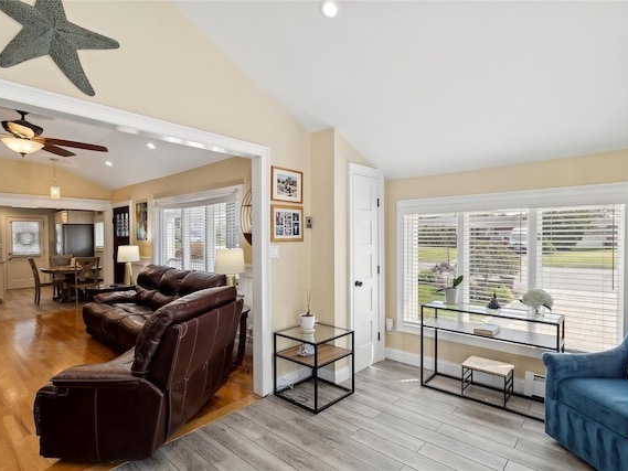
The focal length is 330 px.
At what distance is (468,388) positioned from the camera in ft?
10.5

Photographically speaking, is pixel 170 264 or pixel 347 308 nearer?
pixel 347 308

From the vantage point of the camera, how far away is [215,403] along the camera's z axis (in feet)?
9.77

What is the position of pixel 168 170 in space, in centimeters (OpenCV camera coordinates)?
(-246, -111, 565)

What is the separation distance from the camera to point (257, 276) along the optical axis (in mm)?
3083

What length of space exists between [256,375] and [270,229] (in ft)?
4.56

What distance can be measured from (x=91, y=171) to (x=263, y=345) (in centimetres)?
607

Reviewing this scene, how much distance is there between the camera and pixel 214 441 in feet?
7.95

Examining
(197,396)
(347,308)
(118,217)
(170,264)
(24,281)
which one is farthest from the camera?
(24,281)

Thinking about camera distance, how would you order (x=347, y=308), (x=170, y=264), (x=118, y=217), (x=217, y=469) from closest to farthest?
(x=217, y=469) < (x=347, y=308) < (x=170, y=264) < (x=118, y=217)

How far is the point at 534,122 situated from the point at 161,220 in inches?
227

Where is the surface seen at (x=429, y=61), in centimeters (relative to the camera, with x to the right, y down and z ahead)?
(85, -127, 238)

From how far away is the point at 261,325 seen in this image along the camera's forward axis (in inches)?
121

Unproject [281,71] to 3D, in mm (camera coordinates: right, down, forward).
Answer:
(-276, -1430, 2874)

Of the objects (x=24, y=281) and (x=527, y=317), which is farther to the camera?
(x=24, y=281)

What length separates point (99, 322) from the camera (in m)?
4.48

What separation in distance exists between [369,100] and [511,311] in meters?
2.30

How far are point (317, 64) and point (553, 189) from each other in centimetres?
233

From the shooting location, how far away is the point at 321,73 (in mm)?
2755

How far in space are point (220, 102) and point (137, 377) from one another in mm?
2174

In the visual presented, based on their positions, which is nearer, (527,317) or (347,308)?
(527,317)

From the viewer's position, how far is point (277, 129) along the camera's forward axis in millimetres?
3243

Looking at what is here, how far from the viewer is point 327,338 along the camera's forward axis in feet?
9.71
